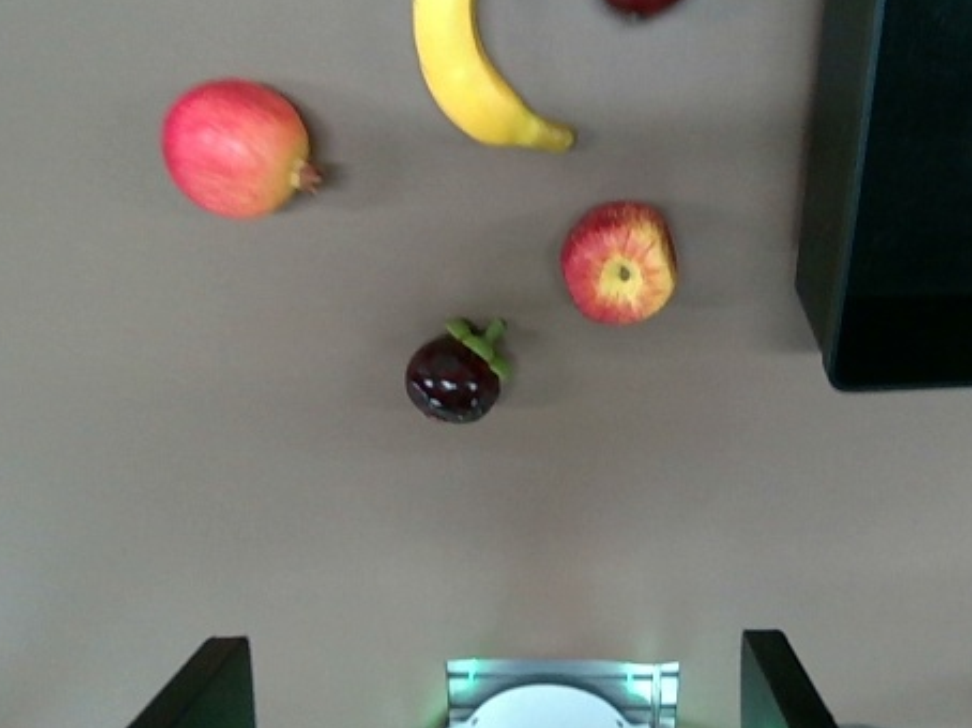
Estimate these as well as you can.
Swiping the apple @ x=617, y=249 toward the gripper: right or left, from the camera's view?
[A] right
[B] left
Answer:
B
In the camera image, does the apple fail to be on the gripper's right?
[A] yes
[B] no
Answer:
B
